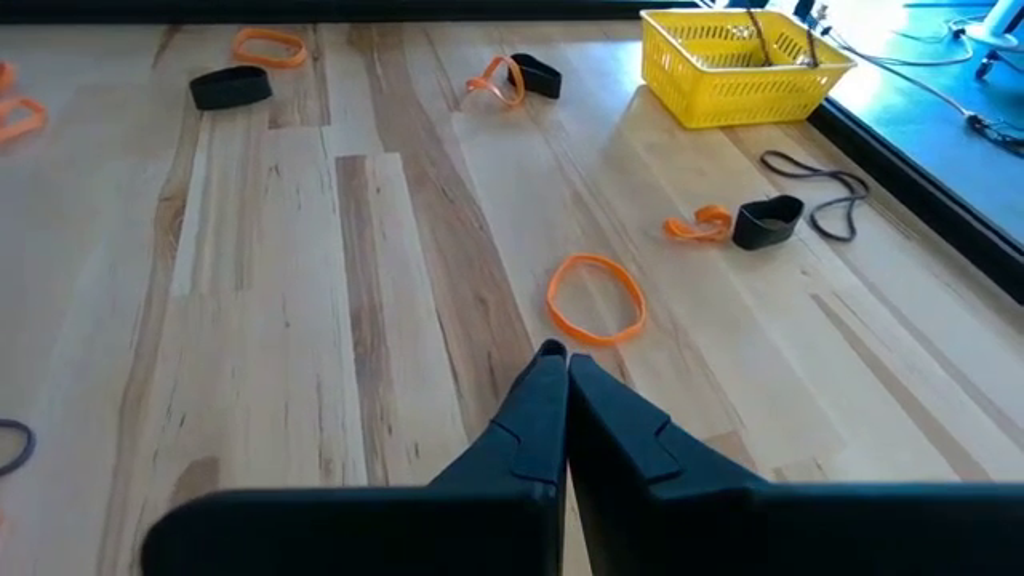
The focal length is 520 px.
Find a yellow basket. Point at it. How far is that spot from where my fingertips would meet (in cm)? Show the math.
Where the fingertips would meet: at (573, 377), depth ~ 10.9 cm
Yellow basket: at (709, 77), depth ~ 38.9 cm
Forward = object depth - fingertip depth = 38.9 - 10.9 = 28.0 cm
Right of the fingertips ~ 13.0 cm
Down from the fingertips ~ -17.8 cm
Straight-line distance = sqrt(forward**2 + right**2 + down**2) = sqrt(28.0**2 + 13.0**2 + (-17.8)**2) = 35.6 cm
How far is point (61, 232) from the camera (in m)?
0.28
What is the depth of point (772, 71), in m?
0.40
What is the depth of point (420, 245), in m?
0.31
